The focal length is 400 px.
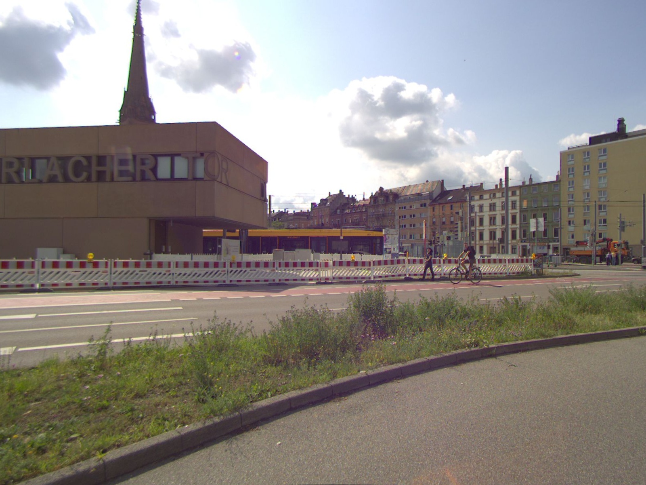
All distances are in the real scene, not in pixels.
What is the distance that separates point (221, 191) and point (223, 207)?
0.86 m

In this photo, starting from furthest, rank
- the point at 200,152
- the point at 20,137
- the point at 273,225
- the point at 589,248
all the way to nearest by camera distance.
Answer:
the point at 589,248 > the point at 273,225 > the point at 20,137 > the point at 200,152

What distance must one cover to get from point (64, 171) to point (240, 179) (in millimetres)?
9063

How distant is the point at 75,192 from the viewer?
21336mm

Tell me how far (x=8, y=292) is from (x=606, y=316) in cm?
1533

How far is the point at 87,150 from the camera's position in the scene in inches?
840

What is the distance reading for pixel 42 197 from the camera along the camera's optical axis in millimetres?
21589

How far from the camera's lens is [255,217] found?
88.7 feet

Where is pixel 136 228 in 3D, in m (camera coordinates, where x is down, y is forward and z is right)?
(-0.70, 20.83, -9.59)

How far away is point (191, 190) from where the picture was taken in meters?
20.4

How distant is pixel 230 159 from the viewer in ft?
74.5

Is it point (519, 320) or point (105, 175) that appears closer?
point (519, 320)

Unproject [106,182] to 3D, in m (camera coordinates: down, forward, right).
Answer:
(-2.97, 21.15, -11.27)

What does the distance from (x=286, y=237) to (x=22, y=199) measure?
735 inches

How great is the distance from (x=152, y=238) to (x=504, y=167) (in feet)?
75.5

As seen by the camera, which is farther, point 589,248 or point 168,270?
point 589,248

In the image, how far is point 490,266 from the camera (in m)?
24.0

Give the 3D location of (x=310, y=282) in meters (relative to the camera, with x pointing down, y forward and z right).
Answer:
(1.62, 16.73, -0.52)

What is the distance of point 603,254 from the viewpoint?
2185 inches

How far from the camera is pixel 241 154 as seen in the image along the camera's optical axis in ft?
80.1

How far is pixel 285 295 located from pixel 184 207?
10719mm

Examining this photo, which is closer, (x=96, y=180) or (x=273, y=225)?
(x=96, y=180)

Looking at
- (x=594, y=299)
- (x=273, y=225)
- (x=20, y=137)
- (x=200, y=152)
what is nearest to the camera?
(x=594, y=299)
